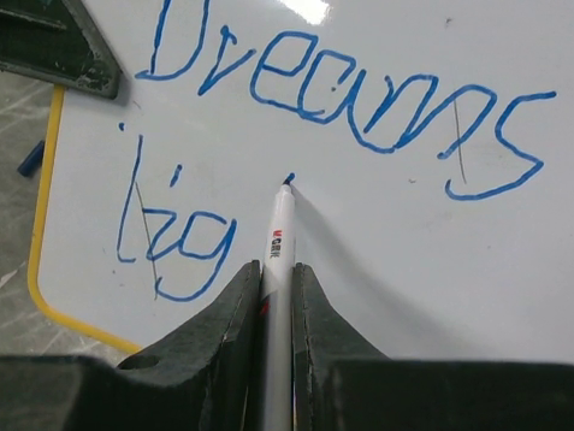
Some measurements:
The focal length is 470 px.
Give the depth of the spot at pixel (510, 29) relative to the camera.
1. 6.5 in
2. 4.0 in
1
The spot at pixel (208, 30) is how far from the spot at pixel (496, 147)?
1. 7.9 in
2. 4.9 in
2
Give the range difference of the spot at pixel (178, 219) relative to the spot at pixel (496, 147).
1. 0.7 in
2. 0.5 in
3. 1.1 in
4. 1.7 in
4
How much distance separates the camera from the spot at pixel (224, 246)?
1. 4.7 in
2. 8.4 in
2
